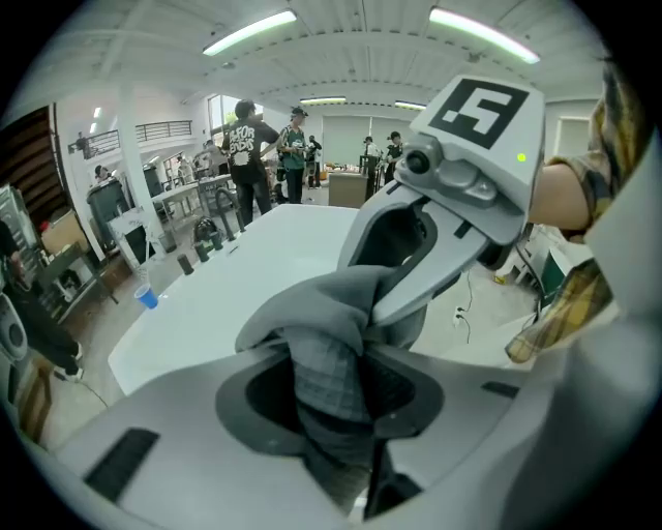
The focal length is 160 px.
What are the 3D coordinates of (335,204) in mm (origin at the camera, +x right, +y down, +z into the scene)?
(87, -775, 1929)

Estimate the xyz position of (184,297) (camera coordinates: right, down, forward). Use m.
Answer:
(-0.591, 0.136, 0.497)

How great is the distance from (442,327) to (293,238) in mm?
1395

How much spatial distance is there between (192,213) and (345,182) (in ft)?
8.995

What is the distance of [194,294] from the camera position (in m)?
0.543

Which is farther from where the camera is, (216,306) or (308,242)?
(308,242)

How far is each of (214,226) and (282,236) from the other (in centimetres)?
120.3

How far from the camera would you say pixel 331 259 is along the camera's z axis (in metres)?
1.352

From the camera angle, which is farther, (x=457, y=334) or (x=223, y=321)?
(x=457, y=334)

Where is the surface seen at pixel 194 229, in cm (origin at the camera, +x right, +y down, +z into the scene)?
(-162.8, -42.9, 152.9)

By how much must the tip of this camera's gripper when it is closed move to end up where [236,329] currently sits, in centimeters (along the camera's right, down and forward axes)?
(-51.8, 30.7, 64.0)

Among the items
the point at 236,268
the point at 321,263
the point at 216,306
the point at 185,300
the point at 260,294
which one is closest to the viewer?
the point at 185,300

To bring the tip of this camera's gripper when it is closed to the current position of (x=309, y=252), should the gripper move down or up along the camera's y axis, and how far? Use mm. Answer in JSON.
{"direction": "up", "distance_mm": 164}

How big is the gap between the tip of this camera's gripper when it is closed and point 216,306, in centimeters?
78.6

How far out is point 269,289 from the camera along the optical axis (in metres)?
1.032

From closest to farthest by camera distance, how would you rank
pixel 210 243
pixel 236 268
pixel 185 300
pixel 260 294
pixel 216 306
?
pixel 185 300 < pixel 216 306 < pixel 236 268 < pixel 260 294 < pixel 210 243

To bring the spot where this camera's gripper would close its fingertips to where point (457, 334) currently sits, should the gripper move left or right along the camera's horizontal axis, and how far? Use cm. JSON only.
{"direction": "right", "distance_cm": 93.2}

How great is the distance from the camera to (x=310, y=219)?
1.275 m

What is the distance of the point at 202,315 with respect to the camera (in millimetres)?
569

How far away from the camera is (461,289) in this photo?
48.26 inches

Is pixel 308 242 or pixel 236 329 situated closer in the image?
pixel 236 329

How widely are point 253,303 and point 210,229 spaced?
1423mm

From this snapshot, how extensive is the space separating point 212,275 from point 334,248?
91.7 centimetres

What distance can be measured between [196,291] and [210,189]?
2960 mm

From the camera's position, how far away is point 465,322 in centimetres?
95.2

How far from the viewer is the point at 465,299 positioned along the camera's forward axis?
1.125 metres

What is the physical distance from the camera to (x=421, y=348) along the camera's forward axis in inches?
33.93
